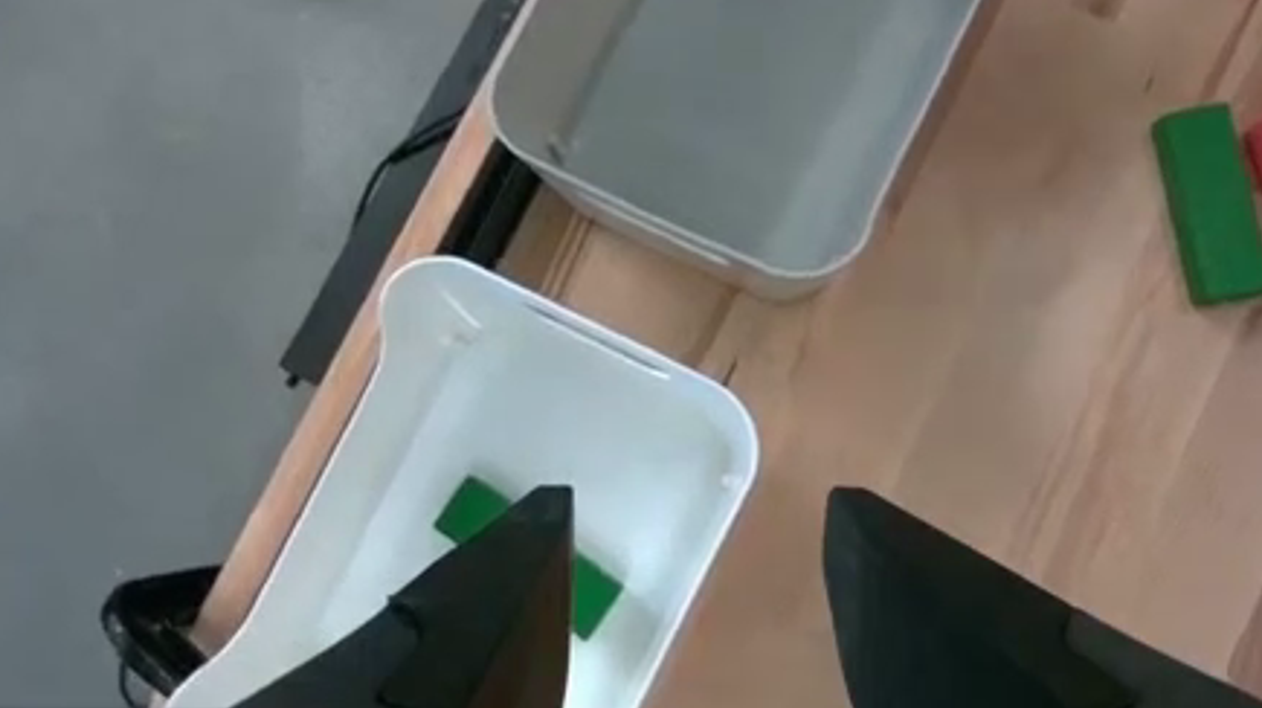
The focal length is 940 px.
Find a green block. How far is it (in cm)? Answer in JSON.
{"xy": [1193, 134], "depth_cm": 35.2}
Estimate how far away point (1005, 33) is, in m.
0.379
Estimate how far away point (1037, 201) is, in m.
0.366
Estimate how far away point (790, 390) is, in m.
0.369
